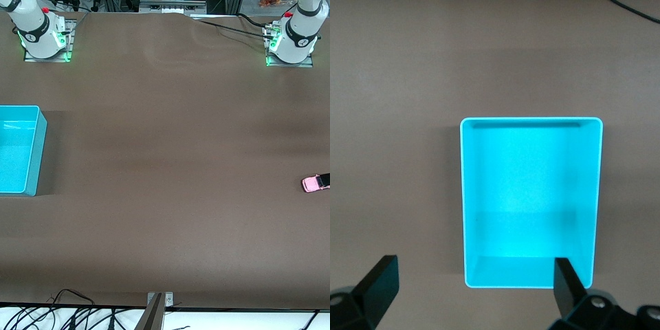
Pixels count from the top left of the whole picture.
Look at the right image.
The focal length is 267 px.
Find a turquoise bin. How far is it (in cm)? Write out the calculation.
Pixel: (530, 201)
Edge pixels: (531, 118), (532, 288)
Span in pixels = √((532 − 531)² + (288 − 118)²) = 170 px
Actual span ≈ 33.1 cm
Depth = focal length × actual span ÷ span in pixels = 267 × 33.1 ÷ 170 = 52.0 cm
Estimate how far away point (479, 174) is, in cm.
56.4
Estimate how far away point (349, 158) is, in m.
0.574
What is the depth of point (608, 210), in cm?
57.1
